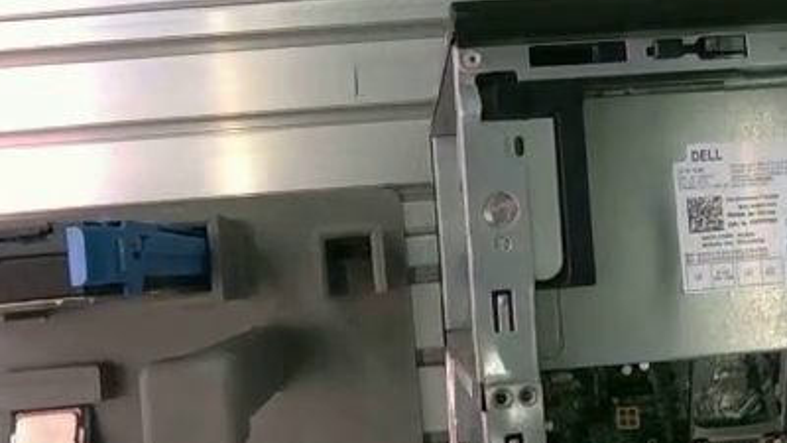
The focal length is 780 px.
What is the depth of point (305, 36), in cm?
38.3
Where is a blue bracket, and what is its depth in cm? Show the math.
Position in the image: (130, 258)
Endpoints: (137, 223), (137, 294)
Apparent size = 294 - 223 = 71 px
Real size ≈ 2.3 cm
Distance = focal length · real size / apparent size = 780 · 2.3 / 71 = 25.3 cm
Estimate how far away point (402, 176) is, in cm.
38.0
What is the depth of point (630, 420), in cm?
34.9
